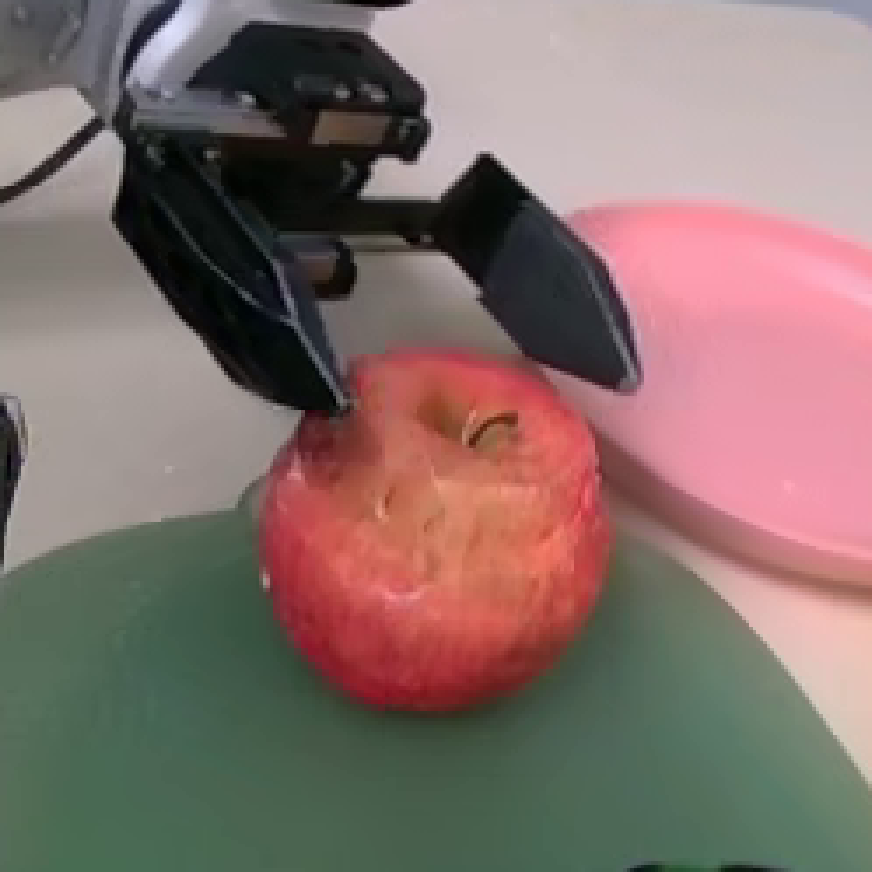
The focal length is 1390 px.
**In this image, is the apple seen at (x=436, y=527) narrower than 4.6cm? True or false?**
False.

**What distance is there between the apple seen at (x=436, y=527) and the pink plate seen at (x=800, y=355)? I need it in centimeters. Use a full sentence.**
distance from the apple seen at (x=436, y=527) to the pink plate seen at (x=800, y=355) is roughly 23.9cm

